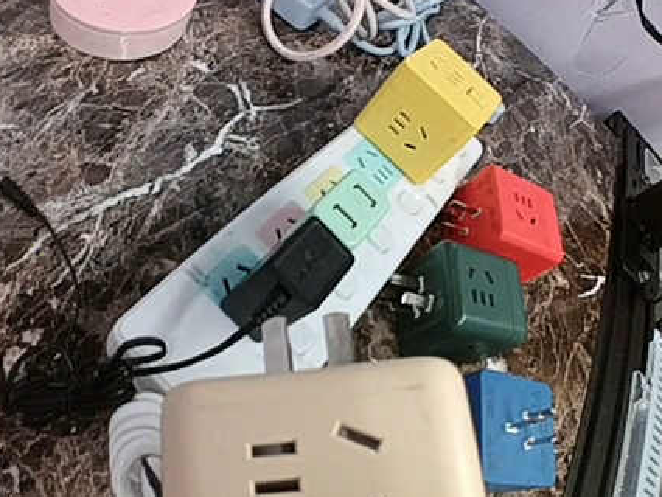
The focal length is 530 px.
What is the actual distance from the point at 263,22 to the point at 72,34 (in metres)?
0.142

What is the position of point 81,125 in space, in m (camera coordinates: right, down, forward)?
(-0.143, -0.072, 0.279)

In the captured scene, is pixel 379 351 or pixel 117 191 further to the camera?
pixel 379 351

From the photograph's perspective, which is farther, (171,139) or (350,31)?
(350,31)

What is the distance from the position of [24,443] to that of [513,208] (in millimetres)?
310

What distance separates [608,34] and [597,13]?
1.34 inches

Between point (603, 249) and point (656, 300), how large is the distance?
0.089 metres

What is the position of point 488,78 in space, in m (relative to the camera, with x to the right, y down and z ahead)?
(0.160, -0.175, 0.512)

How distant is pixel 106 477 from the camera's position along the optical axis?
8.26 inches

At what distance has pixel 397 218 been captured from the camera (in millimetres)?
314

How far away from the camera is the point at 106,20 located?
284 millimetres

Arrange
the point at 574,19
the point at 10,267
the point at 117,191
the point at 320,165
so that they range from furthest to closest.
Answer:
the point at 574,19
the point at 320,165
the point at 117,191
the point at 10,267

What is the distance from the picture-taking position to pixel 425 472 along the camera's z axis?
8.0 cm

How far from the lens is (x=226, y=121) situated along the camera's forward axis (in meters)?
0.329

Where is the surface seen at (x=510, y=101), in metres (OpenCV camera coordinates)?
(0.182, -0.151, 0.511)

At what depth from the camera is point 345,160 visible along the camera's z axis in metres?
0.314

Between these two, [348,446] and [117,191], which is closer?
[348,446]

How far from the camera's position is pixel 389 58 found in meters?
0.443

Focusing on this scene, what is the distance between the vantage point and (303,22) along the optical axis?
0.395 m

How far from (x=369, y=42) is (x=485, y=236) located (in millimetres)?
215

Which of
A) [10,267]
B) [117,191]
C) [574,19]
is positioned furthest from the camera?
[574,19]

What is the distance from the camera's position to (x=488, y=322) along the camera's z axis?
28.5cm

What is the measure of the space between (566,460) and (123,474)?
30.3cm
